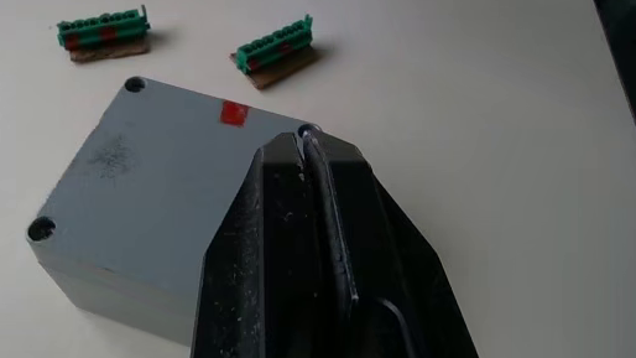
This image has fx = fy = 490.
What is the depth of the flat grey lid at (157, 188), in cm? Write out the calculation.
Real size ≈ 7.1 cm
Edges: (103, 280), (213, 96)
Apparent size = sqrt((213 - 103)^2 + (280 - 96)^2) = 214 px
Distance from the camera = focal length * real size / apparent size = 490 * 7.1 / 214 = 16.3 cm
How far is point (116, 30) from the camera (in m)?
0.27
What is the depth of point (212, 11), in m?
0.30
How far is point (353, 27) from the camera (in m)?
0.29
